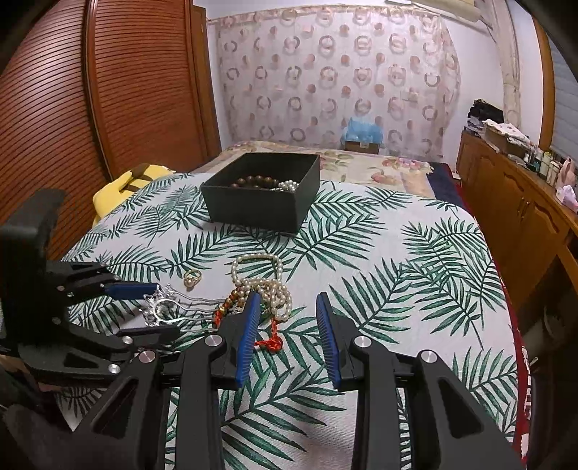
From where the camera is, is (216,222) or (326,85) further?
(326,85)

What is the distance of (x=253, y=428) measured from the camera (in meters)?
0.11

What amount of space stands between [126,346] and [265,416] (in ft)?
0.35

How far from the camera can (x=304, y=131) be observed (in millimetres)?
1956

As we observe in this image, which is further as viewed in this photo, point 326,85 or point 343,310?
point 326,85

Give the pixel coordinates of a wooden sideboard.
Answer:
(513, 203)

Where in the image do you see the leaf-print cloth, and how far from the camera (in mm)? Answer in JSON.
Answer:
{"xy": [415, 260], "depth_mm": 213}

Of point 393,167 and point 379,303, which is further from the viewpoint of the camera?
point 393,167

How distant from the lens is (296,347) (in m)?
0.16

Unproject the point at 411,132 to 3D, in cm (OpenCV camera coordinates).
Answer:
(111.4, -100.6, 160.4)

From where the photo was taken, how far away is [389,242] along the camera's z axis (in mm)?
240

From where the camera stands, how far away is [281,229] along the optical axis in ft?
0.87

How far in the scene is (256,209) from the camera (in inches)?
10.07

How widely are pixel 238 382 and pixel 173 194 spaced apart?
40.6 centimetres

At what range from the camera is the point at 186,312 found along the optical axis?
18.8 centimetres

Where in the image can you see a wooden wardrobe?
(108,90)

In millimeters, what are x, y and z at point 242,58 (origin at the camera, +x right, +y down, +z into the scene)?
(-446, -1814, 1576)

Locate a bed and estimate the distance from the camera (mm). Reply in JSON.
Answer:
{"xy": [361, 163], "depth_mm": 1162}

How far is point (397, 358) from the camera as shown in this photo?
7.1 cm

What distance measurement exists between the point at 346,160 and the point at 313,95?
40.01 inches

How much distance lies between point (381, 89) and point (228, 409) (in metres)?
2.19
